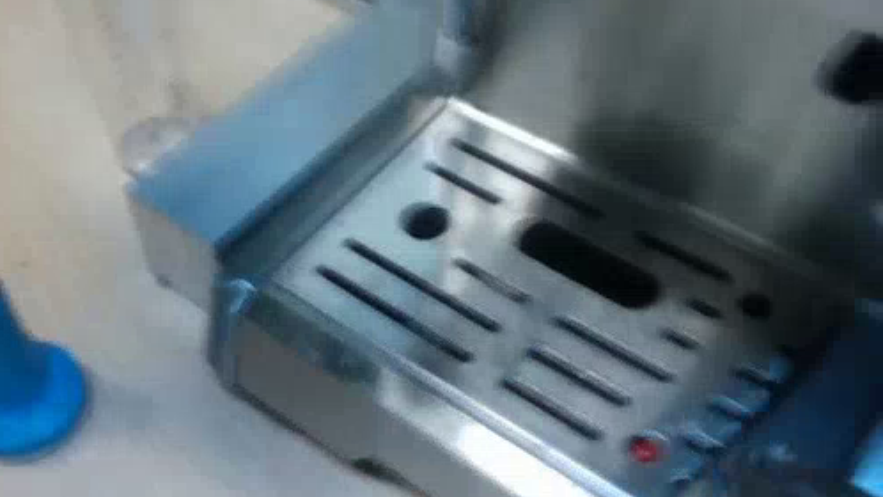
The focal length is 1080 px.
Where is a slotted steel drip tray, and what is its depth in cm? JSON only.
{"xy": [617, 338], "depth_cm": 35.3}
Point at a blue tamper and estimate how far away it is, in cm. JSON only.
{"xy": [18, 403], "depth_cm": 38.7}
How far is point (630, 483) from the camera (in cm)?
32.0
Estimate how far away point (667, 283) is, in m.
0.366
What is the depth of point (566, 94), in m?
0.389
